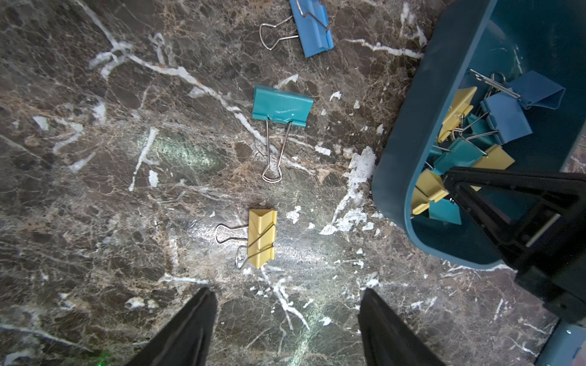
Would you need to slide right to line up with the yellow binder clip seen at <261, 226>? True or false?

false

fingers to the teal clip seen at <279, 105> how far

I estimate 14.0cm.

What is the distance between the camera and the yellow binder clip seen at <261, 226>?

Maybe 18.8cm.

